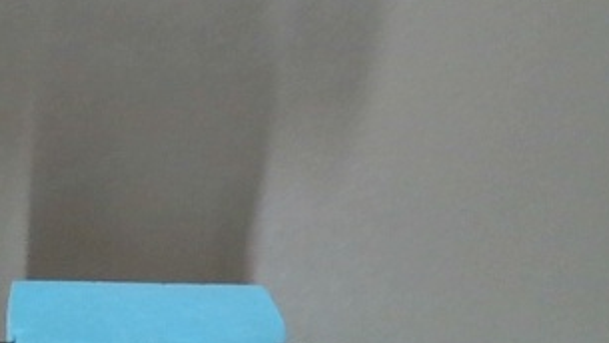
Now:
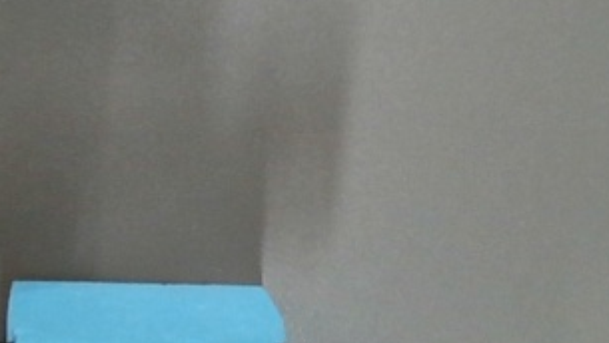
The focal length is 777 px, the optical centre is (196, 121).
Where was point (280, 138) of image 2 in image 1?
[153, 242]
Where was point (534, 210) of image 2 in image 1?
[375, 318]
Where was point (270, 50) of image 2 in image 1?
[148, 168]
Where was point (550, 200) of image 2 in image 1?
[390, 311]
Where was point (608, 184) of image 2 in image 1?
[443, 301]
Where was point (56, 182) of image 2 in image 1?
out of view
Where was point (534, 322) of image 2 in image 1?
out of view
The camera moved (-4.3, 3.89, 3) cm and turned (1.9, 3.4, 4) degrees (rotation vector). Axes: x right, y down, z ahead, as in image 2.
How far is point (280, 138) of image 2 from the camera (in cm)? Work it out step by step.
In image 1: (153, 242)
Lens distortion: small
Corrected for the turn = (153, 242) rotated by (-1.9, -3.4, -4) degrees = (116, 274)
Shift in x = 116 − 280 = -164 px
Pixels from centre = 116 − 196 = -80 px
Depth = (focal length × move right − pixels from centre × move ahead) ÷ shift = (777 × (-4.3) − (-80) × 3) ÷ (-164) = (-3341.1 − (-240)) ÷ (-164) = -3101.1 ÷ (-164) = 18.9 cm
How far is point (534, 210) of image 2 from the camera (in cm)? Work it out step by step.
In image 1: (375, 318)
Lens distortion: small
Corrected for the turn = (375, 318) rotated by (-1.9, -3.4, -4) degrees = (342, 332)
Shift in x = 342 − 534 = -192 px
Pixels from centre = 342 − 196 = 146 px
Depth = (focal length × move right − pixels from centre × move ahead) ÷ shift = (777 × (-4.3) − 146 × 3) ÷ (-192) = (-3341.1 − 438) ÷ (-192) = -3779.1 ÷ (-192) = 19.7 cm
